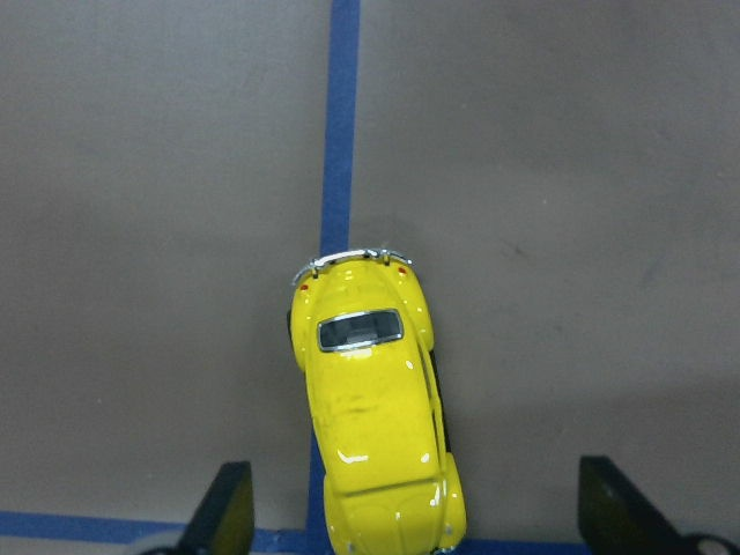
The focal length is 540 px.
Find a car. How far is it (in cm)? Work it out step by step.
Pixel: (361, 330)
Opposite edges: (311, 417), (438, 393)
Span in pixels = √((438 - 311)² + (417 - 393)²) = 129 px
Actual span ≈ 4.1 cm
Distance = focal length × actual span / span in pixels = 540 × 4.1 / 129 = 17.2 cm
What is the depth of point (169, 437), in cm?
20.1
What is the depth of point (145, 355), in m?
0.198
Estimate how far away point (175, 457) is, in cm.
20.1
